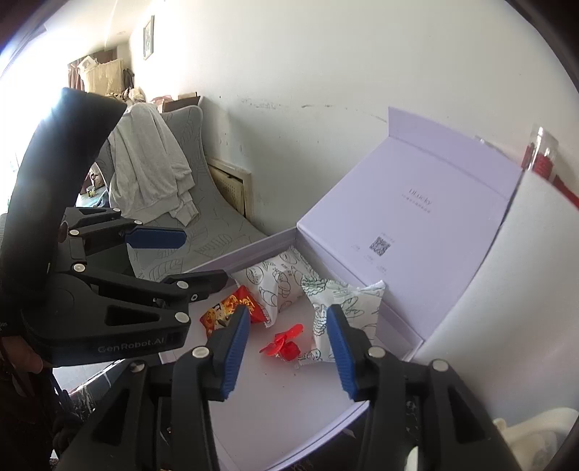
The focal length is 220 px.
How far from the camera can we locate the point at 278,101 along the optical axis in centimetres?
52.9

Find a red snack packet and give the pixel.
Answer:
(231, 308)

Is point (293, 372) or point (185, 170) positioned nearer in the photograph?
point (293, 372)

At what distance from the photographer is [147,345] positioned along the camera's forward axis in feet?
0.265

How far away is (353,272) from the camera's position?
0.246 metres

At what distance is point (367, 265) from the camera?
0.789 feet

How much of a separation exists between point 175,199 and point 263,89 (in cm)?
47.6

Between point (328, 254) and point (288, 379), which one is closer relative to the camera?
point (288, 379)

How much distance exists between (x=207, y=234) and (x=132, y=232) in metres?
0.657

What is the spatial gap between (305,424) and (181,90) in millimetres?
1369

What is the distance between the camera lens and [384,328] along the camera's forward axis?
0.224 m

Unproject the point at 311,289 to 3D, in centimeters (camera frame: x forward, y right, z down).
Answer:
(21.0, 2.3, 3.6)

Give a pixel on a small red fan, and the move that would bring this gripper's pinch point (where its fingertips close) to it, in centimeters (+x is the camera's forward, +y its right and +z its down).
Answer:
(284, 344), offset (8.6, -0.4, 5.9)

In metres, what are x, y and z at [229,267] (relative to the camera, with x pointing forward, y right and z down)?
(0.272, -0.072, 0.021)

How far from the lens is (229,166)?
849 millimetres

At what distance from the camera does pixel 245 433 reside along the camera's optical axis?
161 millimetres

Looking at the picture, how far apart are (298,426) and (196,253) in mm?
659

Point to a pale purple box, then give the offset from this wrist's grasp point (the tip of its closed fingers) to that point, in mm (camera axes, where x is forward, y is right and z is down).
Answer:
[275, 243], offset (167, -18, -47)

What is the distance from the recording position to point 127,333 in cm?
7.0

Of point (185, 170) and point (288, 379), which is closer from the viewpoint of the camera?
point (288, 379)
